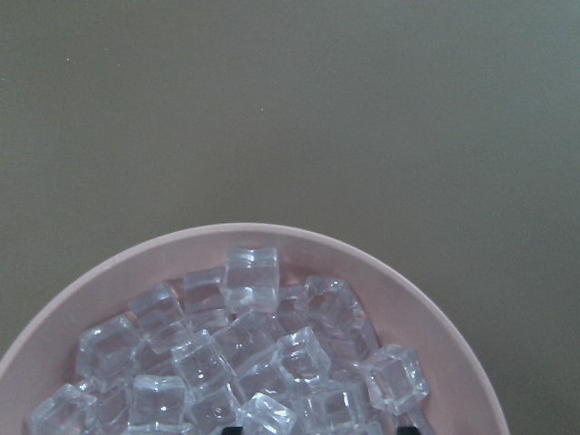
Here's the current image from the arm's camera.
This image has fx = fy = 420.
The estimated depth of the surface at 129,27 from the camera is 280 mm.
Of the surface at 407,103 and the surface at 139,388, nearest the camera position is the surface at 139,388.
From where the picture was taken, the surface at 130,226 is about 255 mm away.
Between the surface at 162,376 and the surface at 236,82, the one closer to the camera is the surface at 162,376.
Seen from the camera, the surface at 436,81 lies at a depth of 284 mm.
